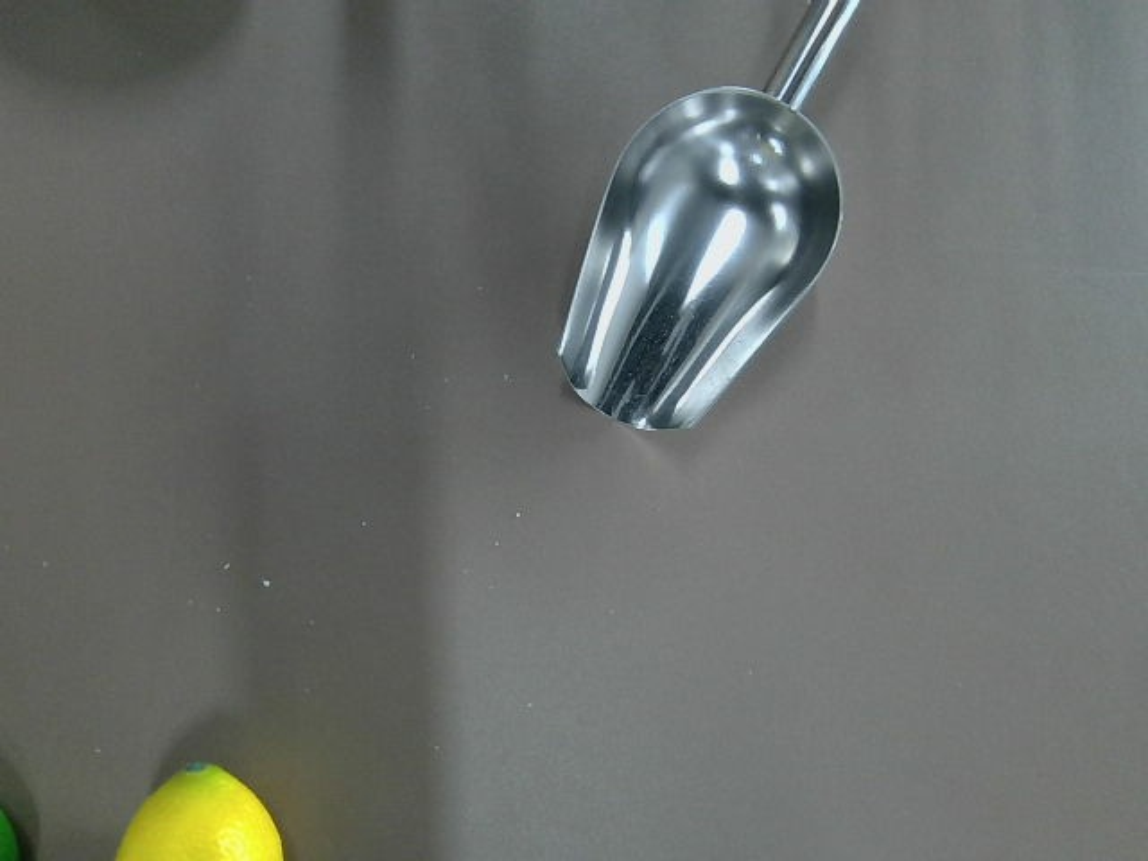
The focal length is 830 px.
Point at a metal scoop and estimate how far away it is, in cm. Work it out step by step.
Position in the image: (720, 216)
Edge pixels: (642, 427), (776, 67)
Span in pixels = √((776 - 642)² + (427 - 67)²) = 384 px
Physical span ≈ 16.3 cm
Distance = focal length · physical span / span in pixels = 830 · 16.3 / 384 = 35.2 cm
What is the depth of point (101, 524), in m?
0.377
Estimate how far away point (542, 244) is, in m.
0.384
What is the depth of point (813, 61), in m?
0.343
